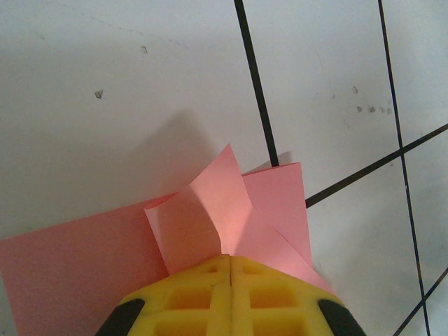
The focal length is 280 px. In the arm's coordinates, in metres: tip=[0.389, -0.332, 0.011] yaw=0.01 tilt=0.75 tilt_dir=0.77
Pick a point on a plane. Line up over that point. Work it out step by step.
Plane: pixel (218, 203)
Going straight down, the gripper lands at: (223, 268)
Error right in the picture ≈ -0.005 m
Error up in the picture ≈ 0.023 m
Picture right, in the arm's axes = (cos(yaw), sin(yaw)) = (cos(0.01), sin(0.01)) = (1.000, 0.010)
Picture up, in the arm's axes = (-sin(yaw), cos(yaw)) = (-0.010, 1.000)
Move = error right × picture right + error up × picture up = -0.005 × (1.000, 0.010) + 0.023 × (-0.010, 1.000) = (-0.005, 0.023) m
Goal = tip + move = (0.389, -0.332) + (-0.005, 0.023) = (0.384, -0.309) m
Length of the move = √((-0.005)² + 0.023²) = 0.024 m
Already lined up (within 0.02 m)? 0.024 ≥ 0.02, so no
